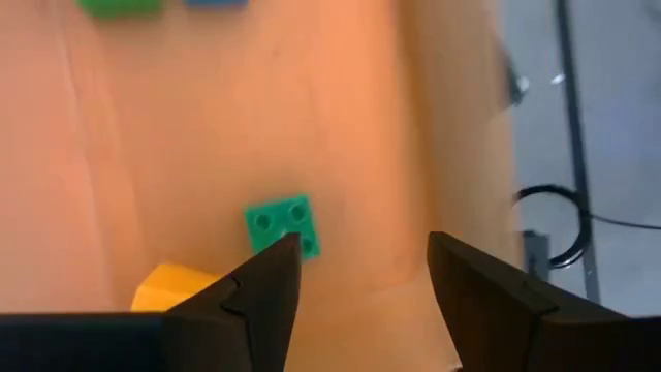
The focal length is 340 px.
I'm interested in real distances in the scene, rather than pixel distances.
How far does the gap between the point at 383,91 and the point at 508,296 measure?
0.465 ft

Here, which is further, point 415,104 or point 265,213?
point 415,104

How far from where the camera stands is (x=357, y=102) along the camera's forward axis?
0.182 metres

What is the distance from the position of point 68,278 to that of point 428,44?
206 millimetres

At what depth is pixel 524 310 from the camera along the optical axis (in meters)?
0.060

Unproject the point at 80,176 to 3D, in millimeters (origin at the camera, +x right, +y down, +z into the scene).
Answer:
(-116, -5, 151)

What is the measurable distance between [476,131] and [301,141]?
85mm

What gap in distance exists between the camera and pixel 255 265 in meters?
0.078

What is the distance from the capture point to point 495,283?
0.226 feet

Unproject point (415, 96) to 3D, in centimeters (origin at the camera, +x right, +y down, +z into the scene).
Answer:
(4.6, -5.0, 18.3)

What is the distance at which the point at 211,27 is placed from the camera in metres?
0.162

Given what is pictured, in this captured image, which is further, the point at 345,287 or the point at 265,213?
the point at 345,287

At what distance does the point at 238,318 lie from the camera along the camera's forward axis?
5.6 cm

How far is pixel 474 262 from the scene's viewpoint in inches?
3.14

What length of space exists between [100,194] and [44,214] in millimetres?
24

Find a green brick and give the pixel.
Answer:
(283,227)

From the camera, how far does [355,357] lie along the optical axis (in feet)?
0.609

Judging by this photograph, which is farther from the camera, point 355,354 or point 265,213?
point 355,354
